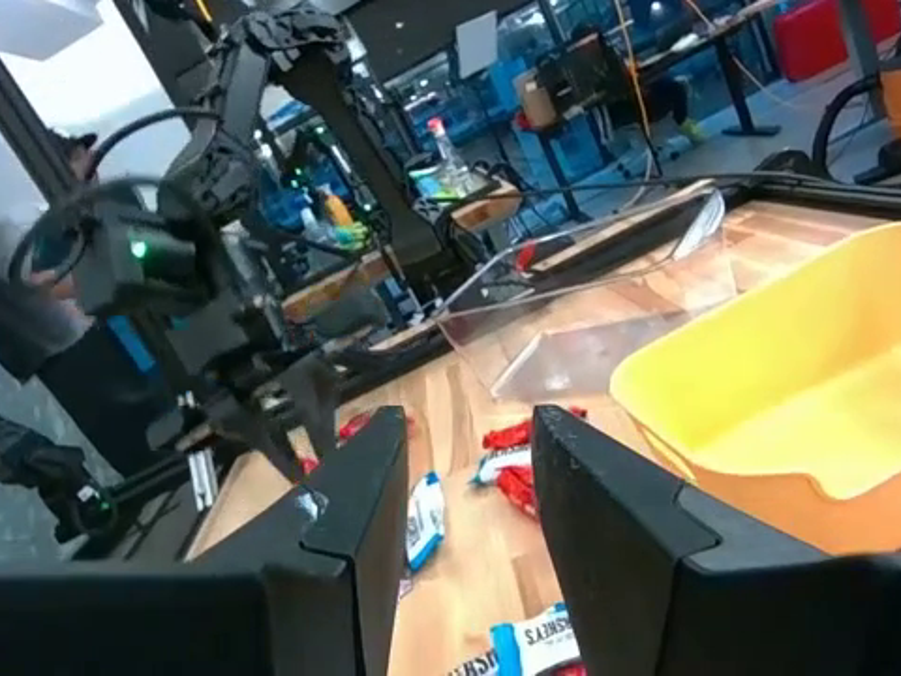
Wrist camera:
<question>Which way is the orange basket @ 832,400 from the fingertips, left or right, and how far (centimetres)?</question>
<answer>22.7 to the right</answer>
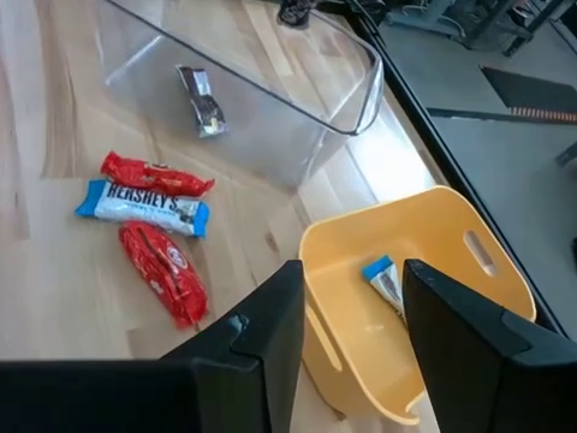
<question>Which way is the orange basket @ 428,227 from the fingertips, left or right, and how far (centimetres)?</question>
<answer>9.2 to the right</answer>
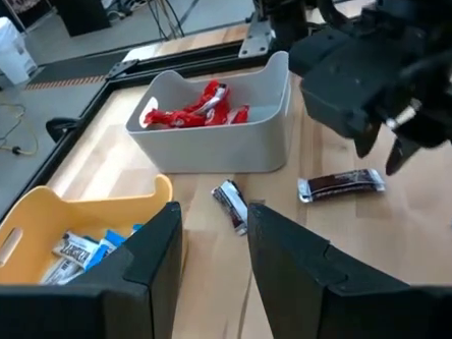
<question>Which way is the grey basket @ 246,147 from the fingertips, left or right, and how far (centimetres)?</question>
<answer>5.6 to the right</answer>
